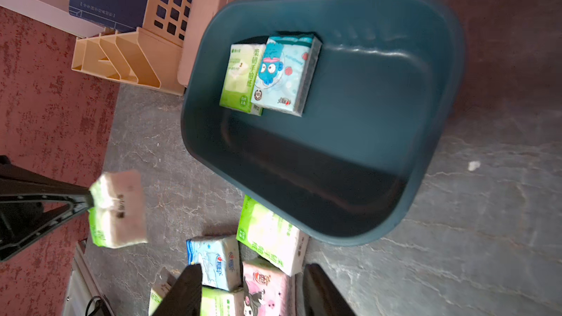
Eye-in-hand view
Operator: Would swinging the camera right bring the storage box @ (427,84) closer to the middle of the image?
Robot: yes
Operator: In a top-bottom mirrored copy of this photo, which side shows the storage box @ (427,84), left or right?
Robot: right
